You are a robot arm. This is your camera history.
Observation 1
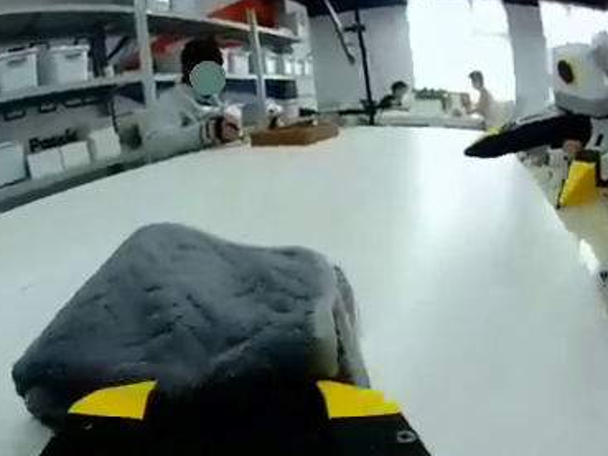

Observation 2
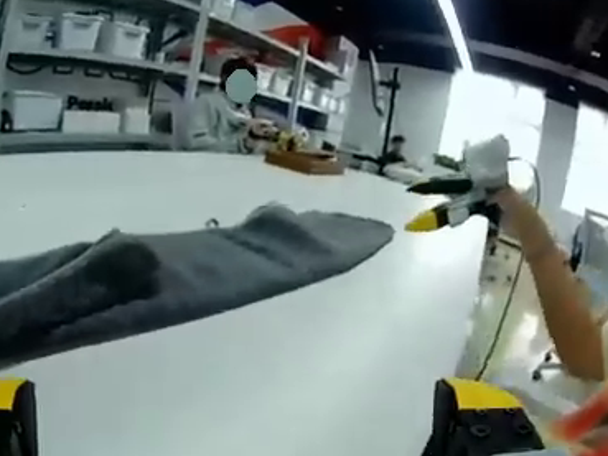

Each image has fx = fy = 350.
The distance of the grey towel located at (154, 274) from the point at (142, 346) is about 0.07 metres.
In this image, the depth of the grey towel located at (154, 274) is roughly 0.29 metres.
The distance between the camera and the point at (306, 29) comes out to 4.51 metres.
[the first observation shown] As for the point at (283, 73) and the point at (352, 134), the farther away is the point at (283, 73).
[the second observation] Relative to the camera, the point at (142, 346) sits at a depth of 0.23 metres.
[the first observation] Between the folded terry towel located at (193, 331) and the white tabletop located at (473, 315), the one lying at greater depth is the white tabletop.
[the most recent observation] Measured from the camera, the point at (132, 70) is 2.57 metres away.
